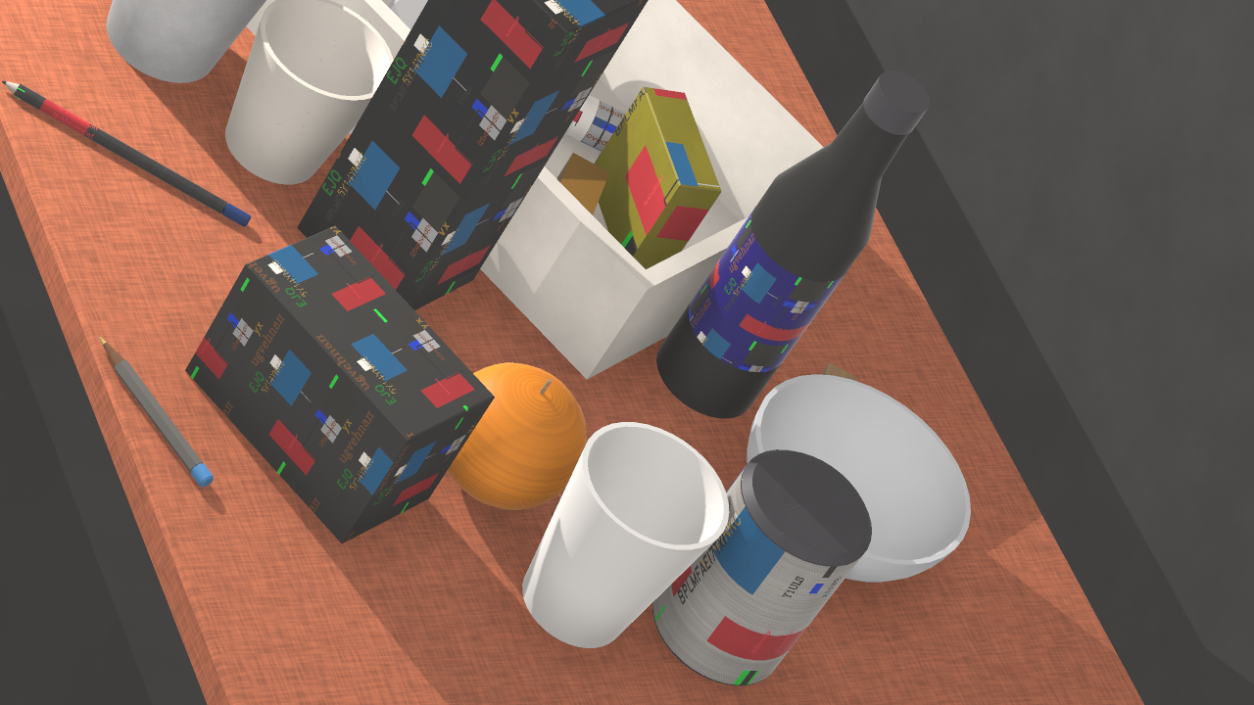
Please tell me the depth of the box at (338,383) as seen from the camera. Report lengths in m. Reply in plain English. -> The box at (338,383) is at a depth of 1.95 m.
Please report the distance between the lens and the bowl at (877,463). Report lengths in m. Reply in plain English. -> The bowl at (877,463) is at a depth of 2.19 m.
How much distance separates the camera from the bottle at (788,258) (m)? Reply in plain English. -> Relative to the camera, the bottle at (788,258) sits at a depth of 2.10 m.
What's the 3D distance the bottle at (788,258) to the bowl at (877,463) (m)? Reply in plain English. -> The estimated distance from the bowl at (877,463) to the bottle at (788,258) is 0.15 m.
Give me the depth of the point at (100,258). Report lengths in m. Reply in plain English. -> In this image, the depth of the point at (100,258) is roughly 2.05 m.
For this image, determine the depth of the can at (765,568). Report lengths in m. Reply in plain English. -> In this image, the depth of the can at (765,568) is roughly 1.98 m.
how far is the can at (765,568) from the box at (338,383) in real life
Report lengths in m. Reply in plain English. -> The can at (765,568) lies at a distance from the box at (338,383) of about 0.23 m.
